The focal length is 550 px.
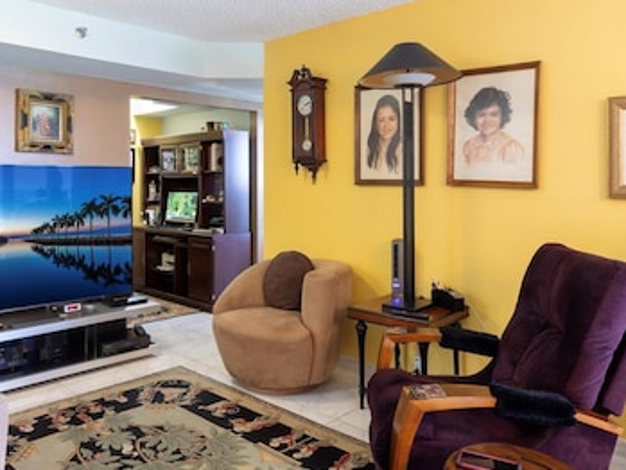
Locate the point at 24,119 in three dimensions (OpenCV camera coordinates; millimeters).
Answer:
(-2201, -878, 4081)

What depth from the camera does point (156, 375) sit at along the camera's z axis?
12.3ft

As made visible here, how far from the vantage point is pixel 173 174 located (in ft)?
20.8

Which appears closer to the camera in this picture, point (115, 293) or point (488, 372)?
point (488, 372)

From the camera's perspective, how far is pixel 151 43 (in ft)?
13.3

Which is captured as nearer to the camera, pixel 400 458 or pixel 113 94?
pixel 400 458

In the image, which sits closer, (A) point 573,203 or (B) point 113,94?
(A) point 573,203

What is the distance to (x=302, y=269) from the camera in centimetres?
381

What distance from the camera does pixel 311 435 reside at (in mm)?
2887

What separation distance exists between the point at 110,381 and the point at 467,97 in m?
2.89

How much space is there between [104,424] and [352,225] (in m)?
2.01

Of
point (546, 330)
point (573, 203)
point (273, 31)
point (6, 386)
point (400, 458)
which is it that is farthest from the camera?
point (273, 31)

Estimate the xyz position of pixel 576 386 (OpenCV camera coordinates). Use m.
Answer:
(0.88, 0.51, 1.89)

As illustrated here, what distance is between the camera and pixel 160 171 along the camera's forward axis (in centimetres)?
655

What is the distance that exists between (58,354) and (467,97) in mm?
3153

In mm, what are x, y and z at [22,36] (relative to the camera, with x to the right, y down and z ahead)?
(-1833, -1246, 3389)

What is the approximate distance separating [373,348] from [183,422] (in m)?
1.39

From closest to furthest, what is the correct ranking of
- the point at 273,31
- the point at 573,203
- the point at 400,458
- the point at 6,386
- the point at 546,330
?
the point at 400,458, the point at 546,330, the point at 573,203, the point at 6,386, the point at 273,31

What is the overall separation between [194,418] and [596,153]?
2.52m

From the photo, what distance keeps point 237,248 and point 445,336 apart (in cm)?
342

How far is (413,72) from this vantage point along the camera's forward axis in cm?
283

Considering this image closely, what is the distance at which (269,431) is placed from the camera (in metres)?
2.92

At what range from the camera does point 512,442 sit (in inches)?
75.9
